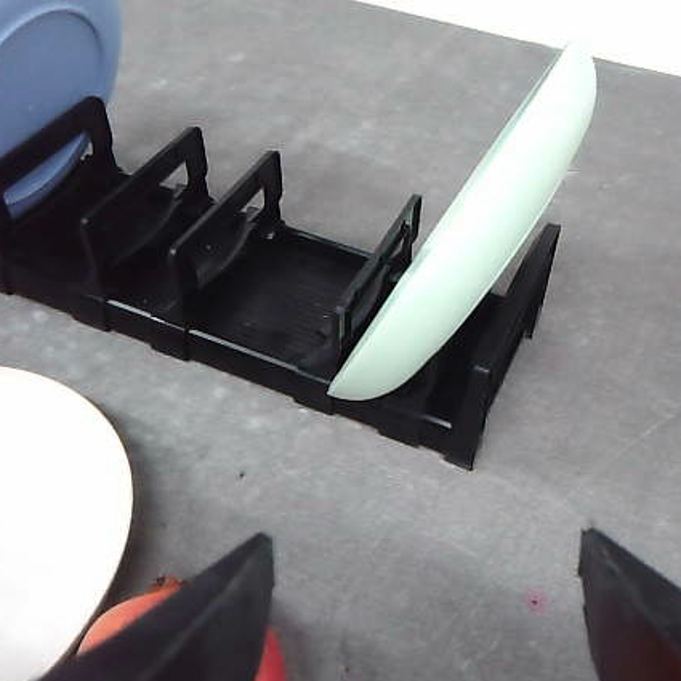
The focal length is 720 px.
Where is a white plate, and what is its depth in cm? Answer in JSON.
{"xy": [489, 220], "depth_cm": 26.3}
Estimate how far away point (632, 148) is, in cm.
58.5
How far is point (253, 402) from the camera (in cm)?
40.0
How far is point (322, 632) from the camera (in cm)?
32.3
